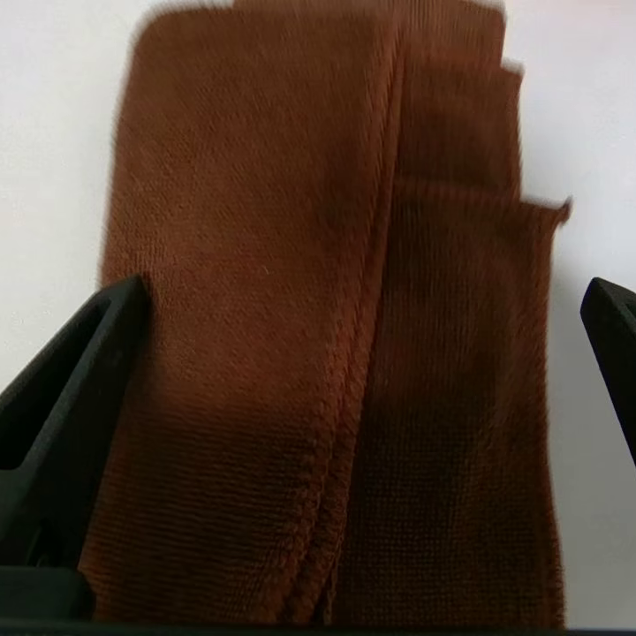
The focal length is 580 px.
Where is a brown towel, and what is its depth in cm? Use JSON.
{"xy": [326, 491], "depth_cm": 10.2}
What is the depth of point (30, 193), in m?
0.160
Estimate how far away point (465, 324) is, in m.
0.123
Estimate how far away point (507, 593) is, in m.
0.115
